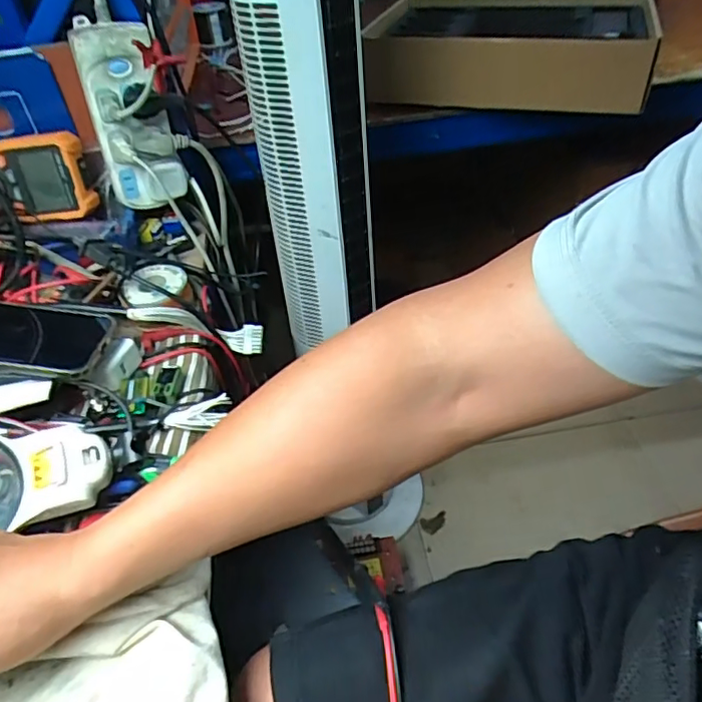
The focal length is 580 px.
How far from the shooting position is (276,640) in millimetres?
405

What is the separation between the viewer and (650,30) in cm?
84.4

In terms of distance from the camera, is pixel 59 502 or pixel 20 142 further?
pixel 20 142

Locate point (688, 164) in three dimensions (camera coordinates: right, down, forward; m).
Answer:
(0.138, -0.076, 0.239)

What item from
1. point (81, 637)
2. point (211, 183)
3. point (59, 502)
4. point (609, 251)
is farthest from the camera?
point (211, 183)

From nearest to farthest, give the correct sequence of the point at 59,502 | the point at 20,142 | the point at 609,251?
the point at 609,251 → the point at 59,502 → the point at 20,142

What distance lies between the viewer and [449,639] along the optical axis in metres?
0.391

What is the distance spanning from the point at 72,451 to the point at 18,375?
104 millimetres

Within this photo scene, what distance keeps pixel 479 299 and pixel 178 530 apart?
19.8 cm

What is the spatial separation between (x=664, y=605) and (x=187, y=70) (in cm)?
89.4

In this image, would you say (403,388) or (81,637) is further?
(81,637)

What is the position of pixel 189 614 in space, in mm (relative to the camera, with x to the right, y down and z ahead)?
(-101, 164, 363)

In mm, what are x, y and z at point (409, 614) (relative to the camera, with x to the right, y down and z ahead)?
(42, 187, 415)

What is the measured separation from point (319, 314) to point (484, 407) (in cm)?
51.7

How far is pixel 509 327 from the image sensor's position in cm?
27.4

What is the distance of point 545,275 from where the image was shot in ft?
0.878

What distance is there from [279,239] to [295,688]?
48.0cm

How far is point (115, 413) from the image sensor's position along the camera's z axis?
0.477 meters

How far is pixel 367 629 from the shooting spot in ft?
1.324

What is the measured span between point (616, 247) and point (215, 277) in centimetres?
47.9

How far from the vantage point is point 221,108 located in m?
0.760

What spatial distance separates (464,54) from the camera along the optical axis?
0.650 meters
